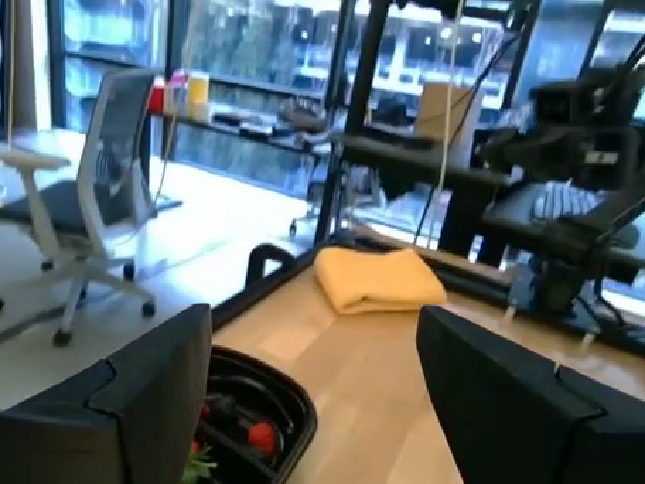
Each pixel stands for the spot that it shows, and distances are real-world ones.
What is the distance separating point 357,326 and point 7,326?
5.967ft

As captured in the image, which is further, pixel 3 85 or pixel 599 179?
pixel 3 85

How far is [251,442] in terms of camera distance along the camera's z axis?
1.240ft

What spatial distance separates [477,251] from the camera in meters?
1.121

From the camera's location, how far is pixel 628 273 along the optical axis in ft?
3.074

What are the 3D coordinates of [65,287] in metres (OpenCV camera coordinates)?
(-1.272, 0.228, 2.140)

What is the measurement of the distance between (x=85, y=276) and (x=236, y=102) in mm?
2208

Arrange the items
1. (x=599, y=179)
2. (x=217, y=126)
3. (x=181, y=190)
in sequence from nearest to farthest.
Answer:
(x=599, y=179) < (x=217, y=126) < (x=181, y=190)

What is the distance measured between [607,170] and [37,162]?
1586 mm

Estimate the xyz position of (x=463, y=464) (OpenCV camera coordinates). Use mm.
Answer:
(26, 42, 88)

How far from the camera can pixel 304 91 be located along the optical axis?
360.1cm

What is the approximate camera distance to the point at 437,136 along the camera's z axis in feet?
4.108

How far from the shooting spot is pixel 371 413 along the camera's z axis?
46.5 centimetres

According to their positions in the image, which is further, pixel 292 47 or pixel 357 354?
pixel 292 47

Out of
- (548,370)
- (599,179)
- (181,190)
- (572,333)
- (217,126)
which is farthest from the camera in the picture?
(181,190)

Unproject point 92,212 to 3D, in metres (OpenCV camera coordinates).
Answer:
(-0.862, -0.109, 1.633)

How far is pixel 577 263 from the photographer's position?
2.291 feet

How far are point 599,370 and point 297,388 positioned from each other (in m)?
0.460

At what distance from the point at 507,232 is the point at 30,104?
14.429ft

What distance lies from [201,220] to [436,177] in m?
2.502

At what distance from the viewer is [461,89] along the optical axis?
1.239 meters

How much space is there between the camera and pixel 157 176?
11.607 ft

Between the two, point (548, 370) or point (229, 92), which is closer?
point (548, 370)
